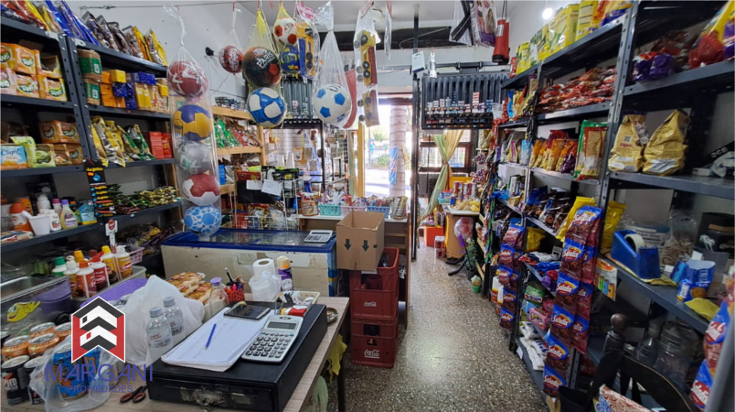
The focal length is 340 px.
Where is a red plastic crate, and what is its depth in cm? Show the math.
Location: (376, 290)
Opposite edges: (364, 318), (395, 248)
Span in the image = √((395 − 364)² + (318 − 248)²) = 77 px
Actual span ≈ 48.0 cm
Depth = focal length × actual span ÷ span in the image = 340 × 48.0 ÷ 77 = 211.9 cm
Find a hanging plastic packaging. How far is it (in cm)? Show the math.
Location: (194, 142)
Opposite edges: (174, 8), (205, 241)
Span in the image = √((205 − 174)² + (241 − 8)²) = 235 px
Actual span ≈ 143.7 cm
Depth = focal length × actual span ÷ span in the image = 340 × 143.7 ÷ 235 = 207.9 cm
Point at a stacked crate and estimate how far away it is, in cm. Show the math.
Location: (375, 313)
Opposite edges: (371, 365), (383, 249)
Span in the image = √((383 − 371)² + (365 − 249)²) = 117 px
Actual span ≈ 74.4 cm
Depth = focal length × actual span ÷ span in the image = 340 × 74.4 ÷ 117 = 216.2 cm
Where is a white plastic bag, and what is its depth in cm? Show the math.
Location: (143, 317)
Opposite edges: (125, 345), (180, 293)
Span in the image = √((180 − 125)² + (345 − 293)²) = 76 px
Actual span ≈ 26.8 cm
Depth = focal length × actual span ÷ span in the image = 340 × 26.8 ÷ 76 = 119.9 cm
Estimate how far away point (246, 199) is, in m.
2.745
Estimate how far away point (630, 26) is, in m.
1.345
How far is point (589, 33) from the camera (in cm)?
157.8
